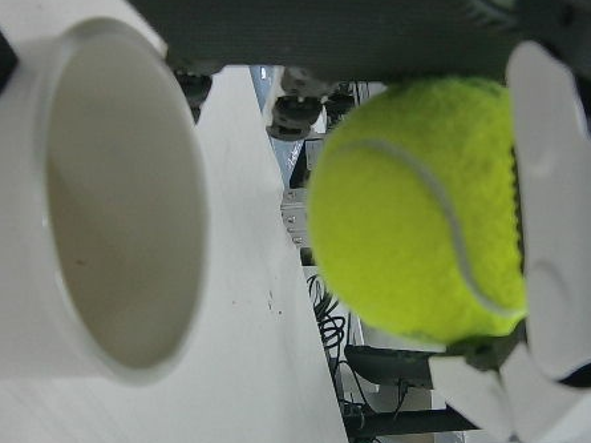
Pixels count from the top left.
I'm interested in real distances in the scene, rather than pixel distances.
Can you estimate how far the spot at pixel (47, 350) is from the spot at pixel (193, 246)? Answer: About 6.3 cm.
I want to know how far the cup near (88, 205) is from the spot at pixel (343, 438). Answer: About 87.6 cm.
If you stretched a string from the tennis ball near (419, 210) straight to the spot at pixel (44, 11), how long would it be? Answer: About 23.9 cm.
Is the camera more than 7 cm away from the spot at pixel (47, 350)? Answer: Yes.
I want to know how far the tennis ball near (419, 210) is from the camera. Answer: About 10.3 cm.
Can you tell if the spot at pixel (44, 11) is closer to the camera than the spot at pixel (193, 246)? Answer: No.
Find the depth of the cup near (88, 205). Answer: About 20.6 cm.
What depth does the camera see the spot at pixel (343, 438) at? Answer: About 99.2 cm.
